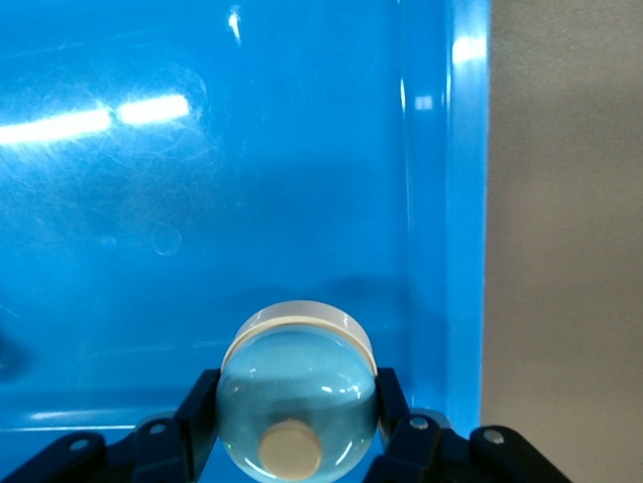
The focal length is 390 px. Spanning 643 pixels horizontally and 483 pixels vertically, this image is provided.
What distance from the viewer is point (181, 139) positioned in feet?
0.552

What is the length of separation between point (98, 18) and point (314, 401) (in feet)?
0.558

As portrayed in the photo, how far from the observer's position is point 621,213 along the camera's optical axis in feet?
0.548

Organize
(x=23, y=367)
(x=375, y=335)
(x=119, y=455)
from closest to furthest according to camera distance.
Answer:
1. (x=119, y=455)
2. (x=375, y=335)
3. (x=23, y=367)

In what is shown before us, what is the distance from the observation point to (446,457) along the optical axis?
4.10 inches

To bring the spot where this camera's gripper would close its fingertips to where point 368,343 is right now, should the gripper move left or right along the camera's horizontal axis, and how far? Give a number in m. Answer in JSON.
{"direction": "right", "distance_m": 0.027}

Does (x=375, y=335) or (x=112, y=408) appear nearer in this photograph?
(x=375, y=335)

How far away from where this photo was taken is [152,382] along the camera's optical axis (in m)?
0.208

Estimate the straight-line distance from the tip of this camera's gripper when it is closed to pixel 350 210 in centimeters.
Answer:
7.8

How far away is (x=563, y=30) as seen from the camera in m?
0.149

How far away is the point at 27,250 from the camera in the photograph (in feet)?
0.623

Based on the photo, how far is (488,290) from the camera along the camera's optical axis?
0.591 ft

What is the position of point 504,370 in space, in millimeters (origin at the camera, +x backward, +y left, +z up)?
(-192, -90, -63)

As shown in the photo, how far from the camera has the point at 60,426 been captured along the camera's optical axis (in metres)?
0.222

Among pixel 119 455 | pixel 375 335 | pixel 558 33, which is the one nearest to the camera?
pixel 119 455

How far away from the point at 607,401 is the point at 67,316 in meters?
0.278

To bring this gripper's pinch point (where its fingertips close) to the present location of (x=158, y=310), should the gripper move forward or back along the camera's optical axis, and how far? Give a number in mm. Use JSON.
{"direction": "forward", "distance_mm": 30}

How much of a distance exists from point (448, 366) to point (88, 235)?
17.4cm

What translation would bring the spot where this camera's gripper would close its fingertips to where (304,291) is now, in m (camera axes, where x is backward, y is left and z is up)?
(-0.020, -0.002, 0.037)

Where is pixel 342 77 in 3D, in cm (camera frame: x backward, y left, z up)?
(-15.6, -0.7, 6.6)

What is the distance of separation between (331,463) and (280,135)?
124 millimetres

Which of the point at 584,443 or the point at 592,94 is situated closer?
the point at 592,94

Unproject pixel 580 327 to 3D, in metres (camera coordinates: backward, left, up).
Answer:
(-0.183, -0.122, -0.040)

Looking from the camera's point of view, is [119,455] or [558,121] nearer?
[119,455]

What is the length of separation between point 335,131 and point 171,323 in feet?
0.407

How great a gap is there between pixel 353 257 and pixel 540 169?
0.289ft

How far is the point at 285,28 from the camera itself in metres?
0.153
